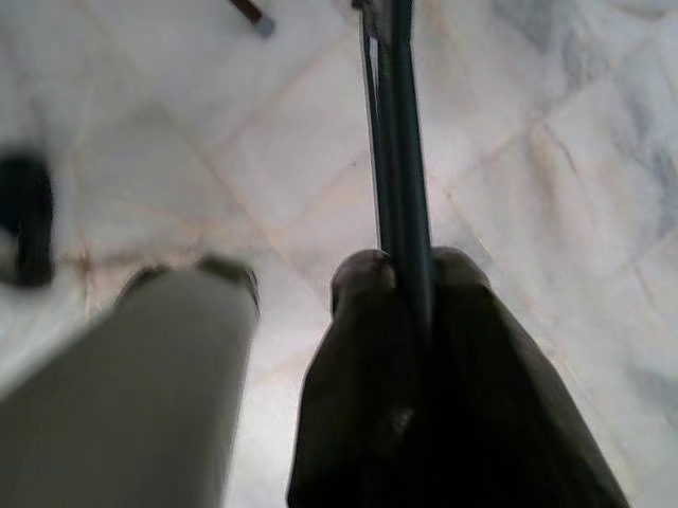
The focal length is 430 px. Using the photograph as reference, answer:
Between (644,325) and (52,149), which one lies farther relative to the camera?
(644,325)

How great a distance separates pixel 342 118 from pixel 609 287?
1.712 ft

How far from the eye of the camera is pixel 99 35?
56.8cm

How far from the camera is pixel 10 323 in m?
0.57

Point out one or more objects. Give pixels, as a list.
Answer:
- thin dark green hanger (400, 147)

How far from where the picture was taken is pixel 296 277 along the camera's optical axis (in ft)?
2.05

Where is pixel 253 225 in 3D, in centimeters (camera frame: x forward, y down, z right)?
(61.3, -3.1, -12.2)

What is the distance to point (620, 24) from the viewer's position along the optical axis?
2.248 feet

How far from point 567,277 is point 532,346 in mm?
719

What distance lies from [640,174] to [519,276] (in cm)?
27.1

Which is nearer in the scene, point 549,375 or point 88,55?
point 549,375

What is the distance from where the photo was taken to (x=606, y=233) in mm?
700

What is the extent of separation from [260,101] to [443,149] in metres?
0.28

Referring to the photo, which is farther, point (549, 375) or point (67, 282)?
point (67, 282)

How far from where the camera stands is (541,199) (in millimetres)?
679

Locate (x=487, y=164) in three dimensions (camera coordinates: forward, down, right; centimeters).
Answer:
(66.2, -12.9, 23.2)

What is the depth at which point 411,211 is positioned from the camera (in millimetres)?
77

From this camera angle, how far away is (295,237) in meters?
0.62
